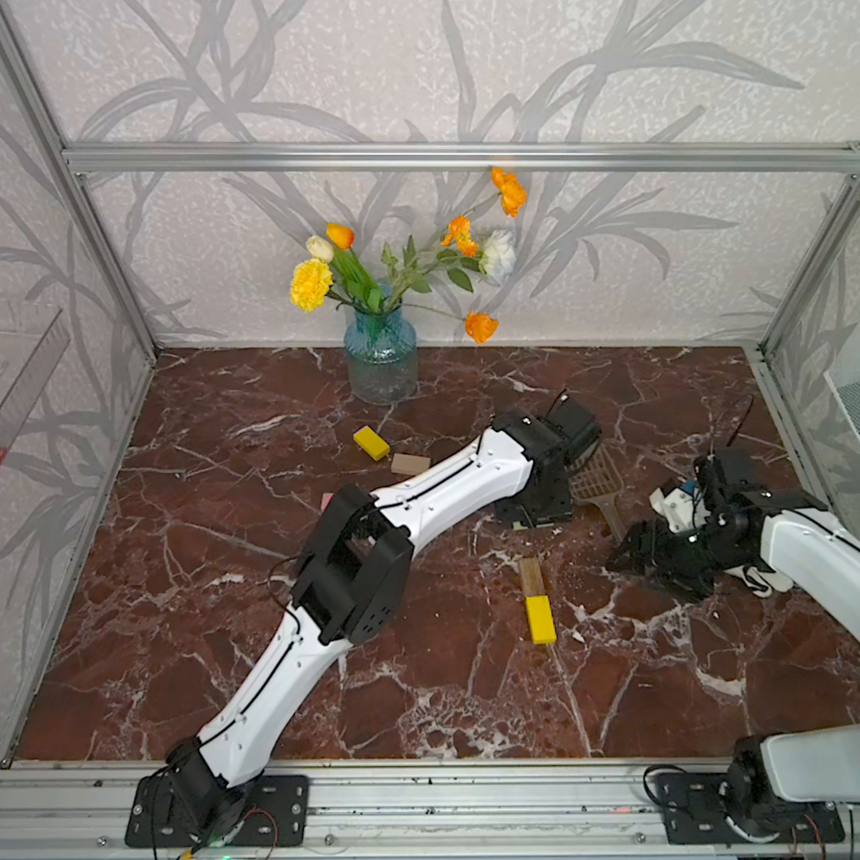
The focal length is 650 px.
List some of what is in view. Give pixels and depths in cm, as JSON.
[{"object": "blue glass vase", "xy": [381, 350], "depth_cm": 105.9}, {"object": "artificial flower bouquet", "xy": [326, 275], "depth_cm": 92.4}]
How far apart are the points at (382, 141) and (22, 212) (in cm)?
51.3
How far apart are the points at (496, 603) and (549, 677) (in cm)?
11.9
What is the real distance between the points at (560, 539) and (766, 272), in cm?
61.8
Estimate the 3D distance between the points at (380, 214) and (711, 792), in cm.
91.8
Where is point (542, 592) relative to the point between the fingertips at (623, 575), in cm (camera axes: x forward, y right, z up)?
4.0, -10.2, -3.5
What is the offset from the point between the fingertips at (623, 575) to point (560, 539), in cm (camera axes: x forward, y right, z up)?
11.2, -6.3, 2.4
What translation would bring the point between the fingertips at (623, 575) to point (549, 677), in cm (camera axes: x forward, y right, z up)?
-1.8, -10.3, -13.0
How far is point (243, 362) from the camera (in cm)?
121.3
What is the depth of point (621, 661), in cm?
86.9
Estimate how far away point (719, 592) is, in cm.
92.6
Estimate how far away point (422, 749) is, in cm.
79.9
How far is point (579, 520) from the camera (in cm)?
100.2
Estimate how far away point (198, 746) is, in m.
0.657
